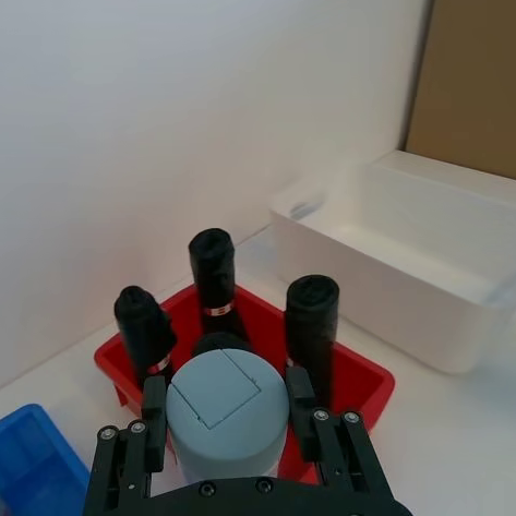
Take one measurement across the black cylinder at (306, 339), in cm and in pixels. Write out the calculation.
Actual size ≈ 4.0 cm
Edge pixels: (285, 339), (333, 341)
Apparent size = √((333 - 285)² + (341 - 339)²) = 48 px
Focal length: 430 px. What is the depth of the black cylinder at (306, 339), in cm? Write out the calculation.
Distance = focal length · actual size / apparent size = 430 · 4.0 / 48 = 35.8 cm
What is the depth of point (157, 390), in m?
0.171
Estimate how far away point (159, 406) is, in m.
0.164
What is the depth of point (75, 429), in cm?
45.3
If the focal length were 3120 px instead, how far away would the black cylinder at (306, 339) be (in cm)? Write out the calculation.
Distance = focal length · actual size / apparent size = 3120 · 4.0 / 48 = 260.0 cm
